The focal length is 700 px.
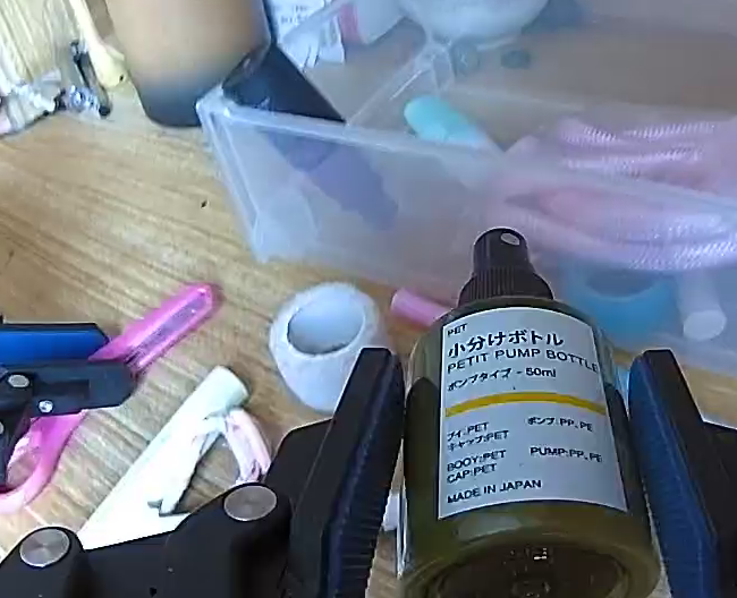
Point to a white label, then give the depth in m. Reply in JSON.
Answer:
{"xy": [530, 467], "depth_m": 0.094}

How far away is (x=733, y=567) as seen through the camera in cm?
6.8

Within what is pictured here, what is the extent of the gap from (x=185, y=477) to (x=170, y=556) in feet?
0.467

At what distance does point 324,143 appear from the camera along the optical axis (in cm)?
22.4

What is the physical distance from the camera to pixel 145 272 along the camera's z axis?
0.309 metres

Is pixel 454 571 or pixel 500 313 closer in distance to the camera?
pixel 454 571

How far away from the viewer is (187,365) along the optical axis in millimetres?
265

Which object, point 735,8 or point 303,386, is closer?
point 303,386

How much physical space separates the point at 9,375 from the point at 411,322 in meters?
0.145

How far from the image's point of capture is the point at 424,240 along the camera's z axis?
0.781 ft

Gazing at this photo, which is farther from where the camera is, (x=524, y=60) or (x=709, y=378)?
(x=524, y=60)

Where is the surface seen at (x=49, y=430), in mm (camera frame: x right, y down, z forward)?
(-119, 51, 237)

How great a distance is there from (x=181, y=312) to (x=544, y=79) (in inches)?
8.39

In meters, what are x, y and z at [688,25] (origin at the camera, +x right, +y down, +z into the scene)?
(0.141, -0.122, 0.272)

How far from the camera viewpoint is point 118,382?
24.6cm

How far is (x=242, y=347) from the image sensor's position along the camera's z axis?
26.6 cm

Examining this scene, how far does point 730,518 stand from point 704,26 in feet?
0.876

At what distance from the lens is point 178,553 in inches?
3.02
